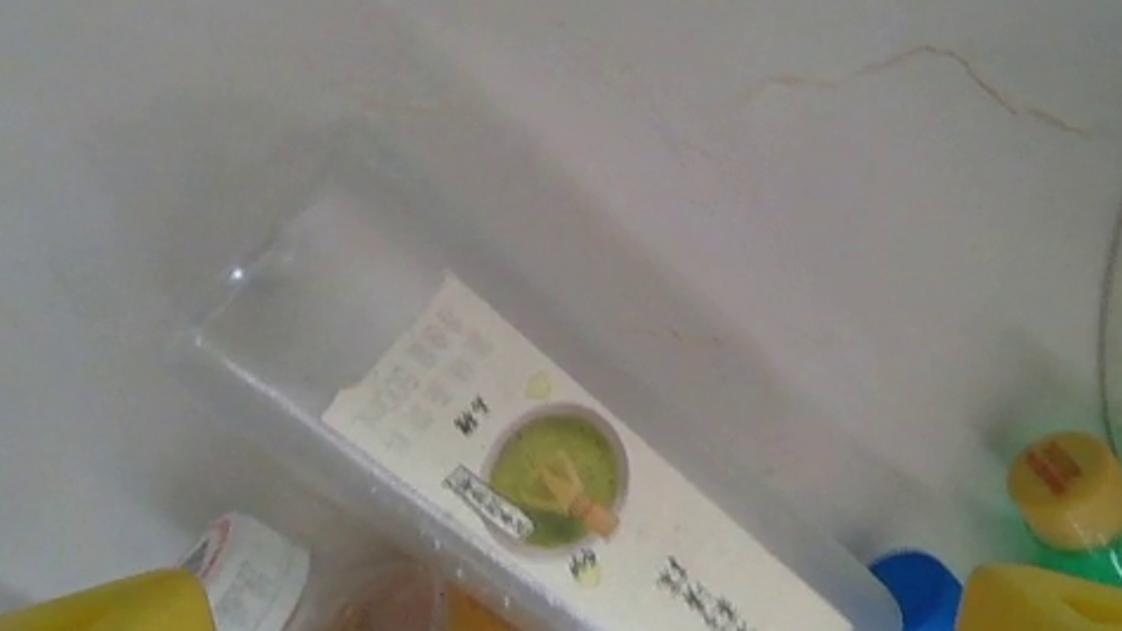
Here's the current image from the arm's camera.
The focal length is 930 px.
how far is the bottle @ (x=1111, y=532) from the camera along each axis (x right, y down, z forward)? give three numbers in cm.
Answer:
(14.7, 7.1, 24.9)
